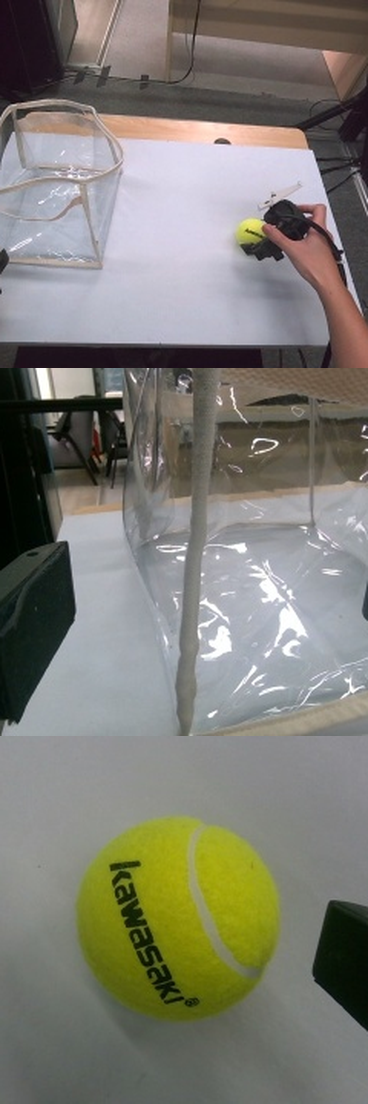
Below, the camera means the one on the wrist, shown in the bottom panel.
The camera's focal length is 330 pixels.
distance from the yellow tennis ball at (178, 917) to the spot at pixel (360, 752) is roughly 14.2 centimetres
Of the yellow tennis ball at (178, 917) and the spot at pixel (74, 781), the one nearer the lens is the yellow tennis ball at (178, 917).
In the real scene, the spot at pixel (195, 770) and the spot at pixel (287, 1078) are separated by 14.1 centimetres, point to point.
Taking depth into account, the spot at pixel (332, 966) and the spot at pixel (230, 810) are 9.1 centimetres apart.
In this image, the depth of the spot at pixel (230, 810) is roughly 15.8 centimetres.
